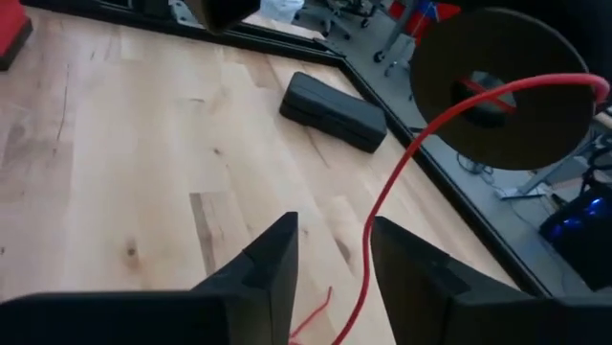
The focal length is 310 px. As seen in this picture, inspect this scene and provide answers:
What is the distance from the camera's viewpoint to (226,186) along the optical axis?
311mm

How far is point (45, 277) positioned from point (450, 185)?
1.520 ft

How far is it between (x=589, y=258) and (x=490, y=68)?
243.1 cm

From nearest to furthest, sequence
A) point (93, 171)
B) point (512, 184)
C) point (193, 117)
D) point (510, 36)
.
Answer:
point (510, 36)
point (93, 171)
point (193, 117)
point (512, 184)

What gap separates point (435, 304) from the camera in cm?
6.4

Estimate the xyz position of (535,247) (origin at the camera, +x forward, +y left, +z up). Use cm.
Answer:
(192.4, -143.3, -46.2)

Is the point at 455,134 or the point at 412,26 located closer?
the point at 455,134

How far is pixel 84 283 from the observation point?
204 mm

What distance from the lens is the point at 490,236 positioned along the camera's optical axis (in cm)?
41.0

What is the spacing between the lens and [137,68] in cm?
39.1

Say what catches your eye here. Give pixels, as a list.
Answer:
- thin red wire-like cord [379,202]

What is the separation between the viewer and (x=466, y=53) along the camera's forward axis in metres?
0.111

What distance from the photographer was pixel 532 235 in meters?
2.007

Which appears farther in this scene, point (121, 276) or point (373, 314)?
point (373, 314)

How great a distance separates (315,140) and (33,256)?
316mm

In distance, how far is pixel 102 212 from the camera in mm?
243

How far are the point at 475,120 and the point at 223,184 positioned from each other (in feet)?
0.798

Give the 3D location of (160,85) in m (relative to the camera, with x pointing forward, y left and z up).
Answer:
(0.385, 0.184, 0.110)
